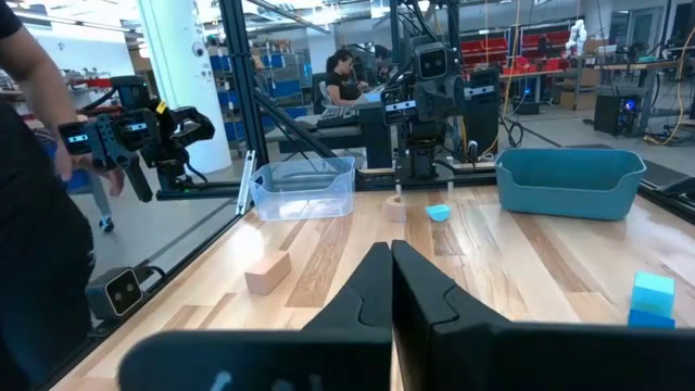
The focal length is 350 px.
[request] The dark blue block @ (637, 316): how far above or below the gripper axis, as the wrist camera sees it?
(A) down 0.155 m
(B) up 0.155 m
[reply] A
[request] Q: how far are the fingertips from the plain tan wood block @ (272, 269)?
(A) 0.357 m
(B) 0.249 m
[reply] A
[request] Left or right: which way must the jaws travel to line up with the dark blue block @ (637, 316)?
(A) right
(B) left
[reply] A
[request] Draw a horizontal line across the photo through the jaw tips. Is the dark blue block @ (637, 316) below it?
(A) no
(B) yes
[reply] B
